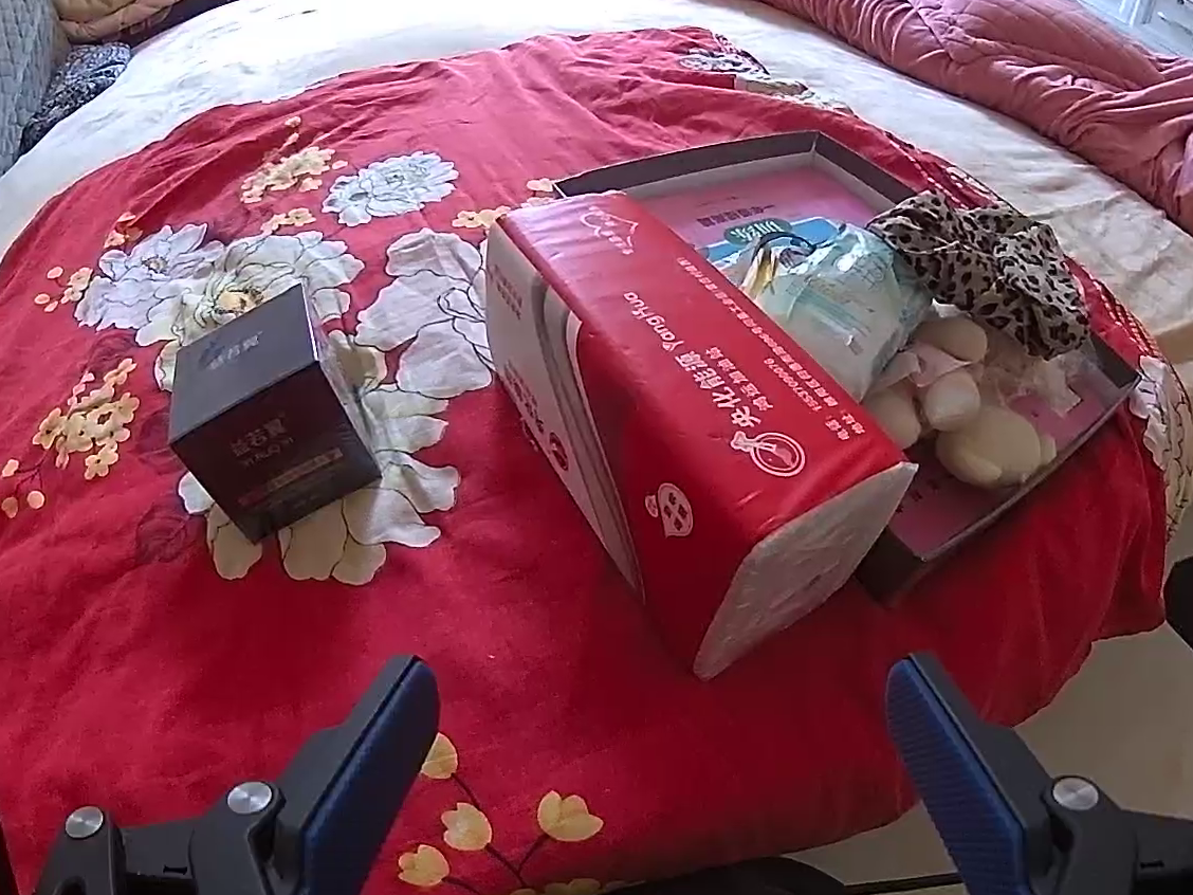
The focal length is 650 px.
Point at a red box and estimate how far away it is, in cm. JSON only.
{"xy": [729, 477], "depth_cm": 17.4}
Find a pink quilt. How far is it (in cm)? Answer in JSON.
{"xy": [1046, 72], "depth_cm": 58.3}
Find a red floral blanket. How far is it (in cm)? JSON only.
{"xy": [135, 659], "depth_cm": 20.4}
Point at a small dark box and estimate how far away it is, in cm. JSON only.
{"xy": [264, 416], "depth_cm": 22.2}
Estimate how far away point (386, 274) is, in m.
0.347
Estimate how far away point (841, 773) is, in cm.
22.3
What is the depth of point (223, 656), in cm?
21.4
